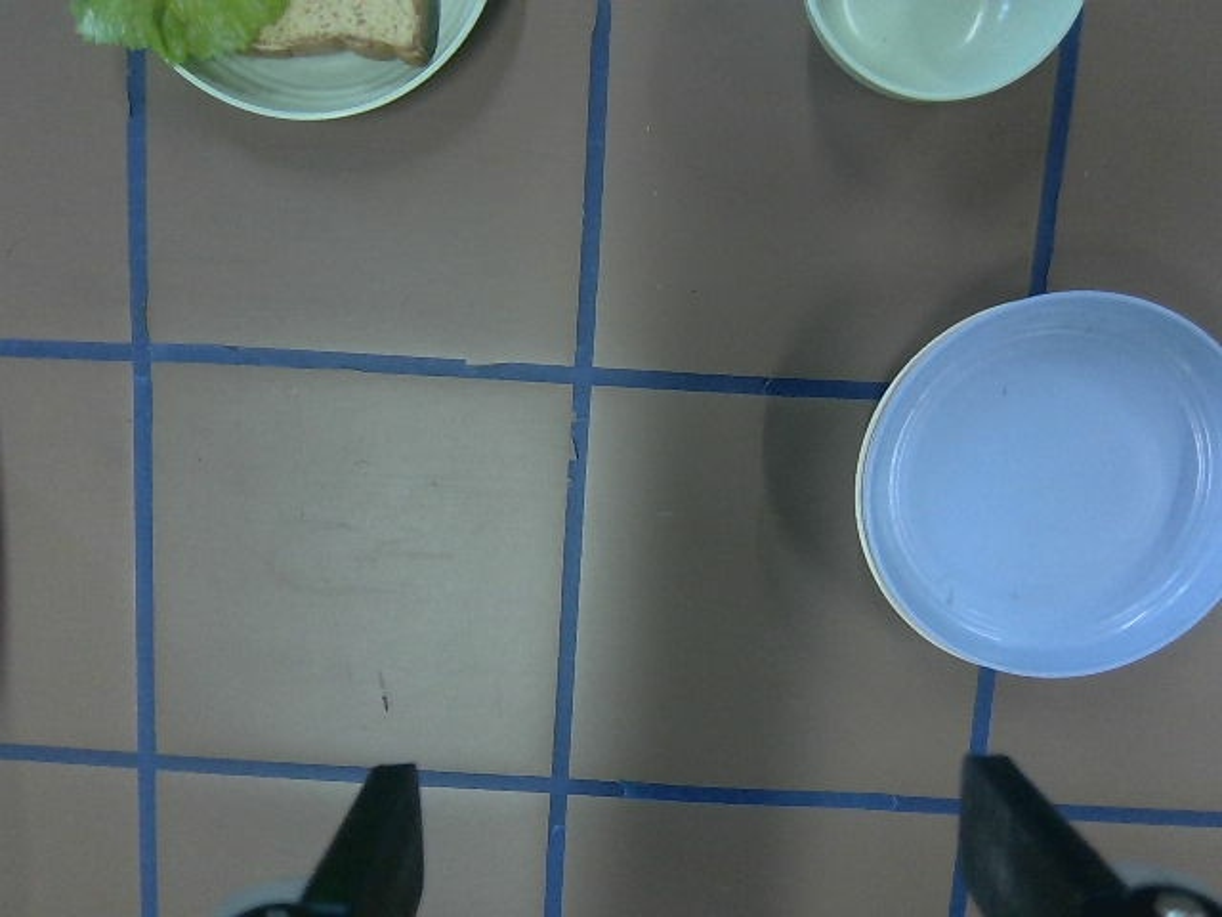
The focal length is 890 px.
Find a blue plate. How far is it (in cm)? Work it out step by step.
Pixel: (1041, 482)
Opposite edges: (1039, 297), (1039, 675)
Size in the image = 675 - 297 = 378 px
Physical size ≈ 20.1 cm
Distance = focal length * physical size / size in the image = 890 * 20.1 / 378 = 47.3 cm
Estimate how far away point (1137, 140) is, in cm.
46.6
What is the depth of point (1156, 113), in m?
0.464
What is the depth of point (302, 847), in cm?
52.1
